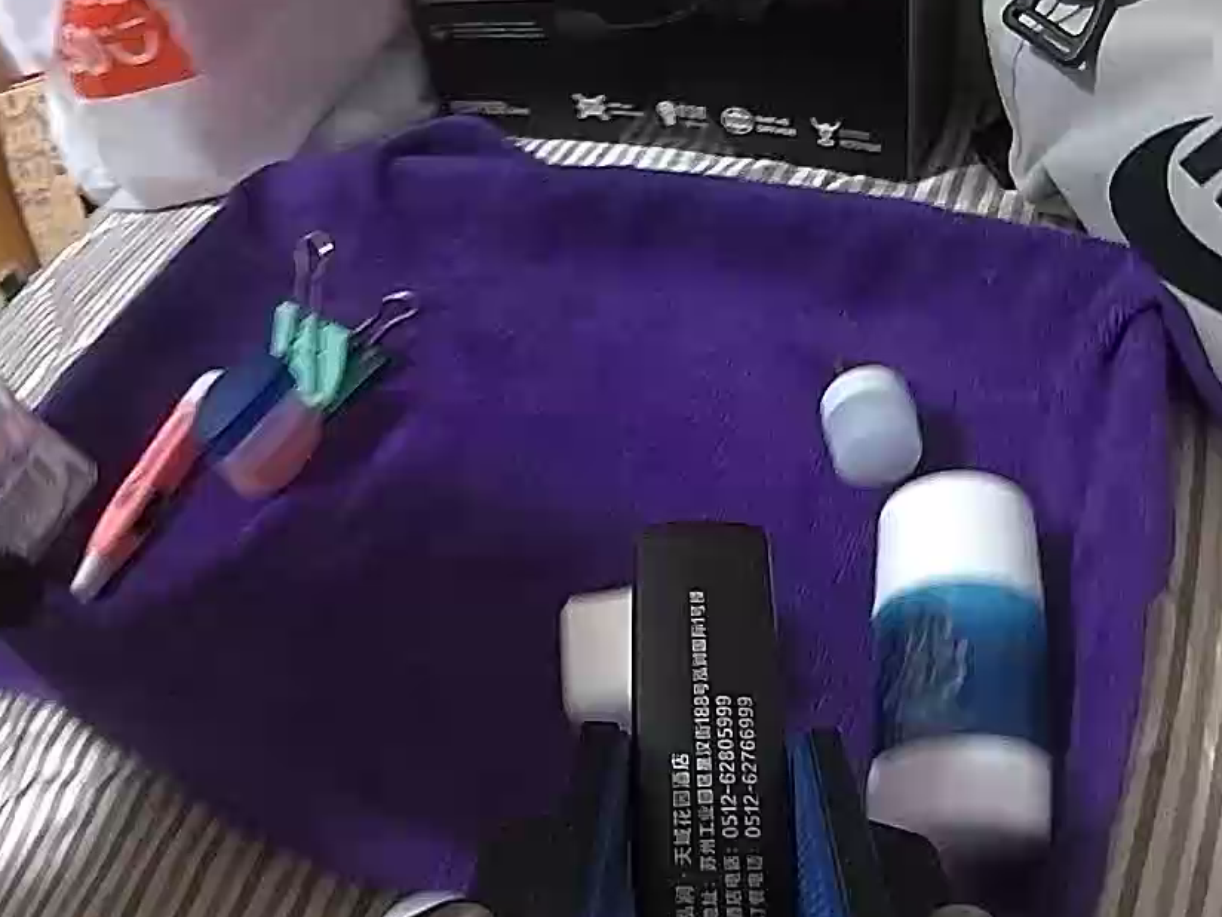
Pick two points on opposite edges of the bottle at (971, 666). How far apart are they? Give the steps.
Physical size ≈ 3.3 cm
Opposite edges: (875, 666), (1044, 666)
Apparent size = 1044 − 875 = 169 px
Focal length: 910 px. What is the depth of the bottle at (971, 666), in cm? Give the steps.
Distance = focal length × physical size ÷ apparent size = 910 × 3.3 ÷ 169 = 17.8 cm
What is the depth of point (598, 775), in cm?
10.7
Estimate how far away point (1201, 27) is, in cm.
18.5
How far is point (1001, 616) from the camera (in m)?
0.169
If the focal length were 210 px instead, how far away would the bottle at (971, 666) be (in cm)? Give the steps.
Distance = focal length × physical size ÷ apparent size = 210 × 3.3 ÷ 169 = 4.1 cm
